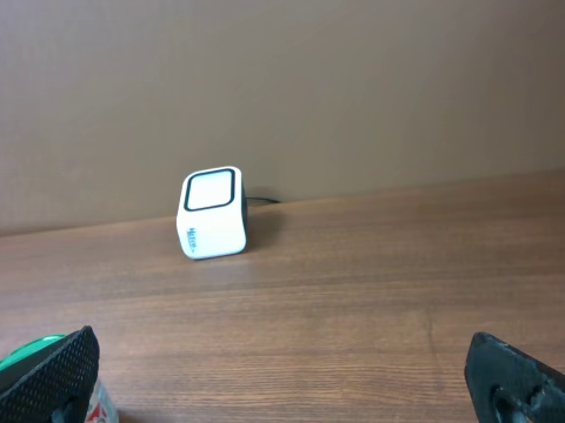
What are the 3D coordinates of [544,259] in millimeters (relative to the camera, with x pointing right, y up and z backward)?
(273, -50, -395)

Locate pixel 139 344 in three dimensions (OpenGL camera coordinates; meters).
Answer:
(-0.146, -0.136, -0.388)

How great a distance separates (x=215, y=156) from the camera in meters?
0.626

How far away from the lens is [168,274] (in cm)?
50.3

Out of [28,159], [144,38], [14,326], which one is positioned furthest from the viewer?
[28,159]

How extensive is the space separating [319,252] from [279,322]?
131mm

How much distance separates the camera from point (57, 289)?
1.709 ft

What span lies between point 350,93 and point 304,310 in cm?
33.1

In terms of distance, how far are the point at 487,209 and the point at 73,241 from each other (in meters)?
0.655

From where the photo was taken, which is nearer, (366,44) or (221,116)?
(366,44)

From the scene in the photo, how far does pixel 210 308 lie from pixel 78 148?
40.9 cm

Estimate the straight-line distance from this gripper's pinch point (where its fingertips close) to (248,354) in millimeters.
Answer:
275

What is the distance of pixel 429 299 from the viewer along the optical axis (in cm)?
37.3

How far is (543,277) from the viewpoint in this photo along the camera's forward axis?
370 millimetres

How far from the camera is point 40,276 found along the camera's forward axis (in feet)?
1.844

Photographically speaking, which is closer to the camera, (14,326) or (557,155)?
(14,326)

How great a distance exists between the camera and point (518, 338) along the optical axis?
311mm

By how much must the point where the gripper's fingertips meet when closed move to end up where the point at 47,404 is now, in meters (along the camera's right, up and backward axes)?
(-0.047, -0.004, 0.019)

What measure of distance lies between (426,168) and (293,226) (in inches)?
9.08

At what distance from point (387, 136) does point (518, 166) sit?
0.675 feet

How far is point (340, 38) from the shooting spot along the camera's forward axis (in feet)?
1.724

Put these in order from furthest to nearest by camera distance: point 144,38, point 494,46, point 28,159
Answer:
1. point 28,159
2. point 144,38
3. point 494,46

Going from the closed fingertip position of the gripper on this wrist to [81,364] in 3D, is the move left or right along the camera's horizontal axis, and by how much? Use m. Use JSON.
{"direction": "left", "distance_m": 0.046}

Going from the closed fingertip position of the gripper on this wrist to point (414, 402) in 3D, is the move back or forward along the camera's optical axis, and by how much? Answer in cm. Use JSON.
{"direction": "forward", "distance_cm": 18.3}

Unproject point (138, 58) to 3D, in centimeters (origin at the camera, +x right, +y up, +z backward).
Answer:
(-21.5, 22.9, -56.6)

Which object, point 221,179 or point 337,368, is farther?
point 221,179

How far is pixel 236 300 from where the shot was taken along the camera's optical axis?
1.405ft
